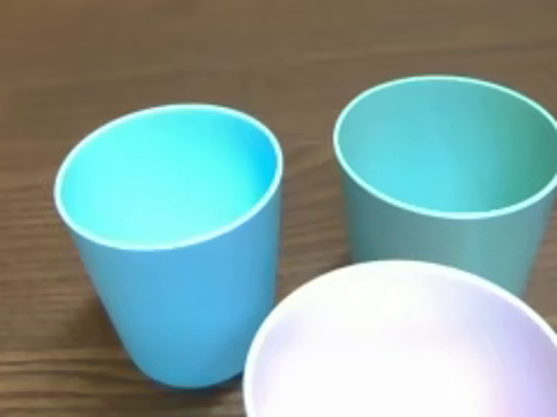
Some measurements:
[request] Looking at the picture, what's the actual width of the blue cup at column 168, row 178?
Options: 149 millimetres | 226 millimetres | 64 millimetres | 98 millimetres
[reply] 64 millimetres
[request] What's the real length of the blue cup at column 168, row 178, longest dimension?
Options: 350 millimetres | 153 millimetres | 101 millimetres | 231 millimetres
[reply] 101 millimetres
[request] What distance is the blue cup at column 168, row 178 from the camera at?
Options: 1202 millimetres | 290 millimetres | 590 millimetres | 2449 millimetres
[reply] 290 millimetres
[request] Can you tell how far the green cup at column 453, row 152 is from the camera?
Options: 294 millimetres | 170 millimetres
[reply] 294 millimetres
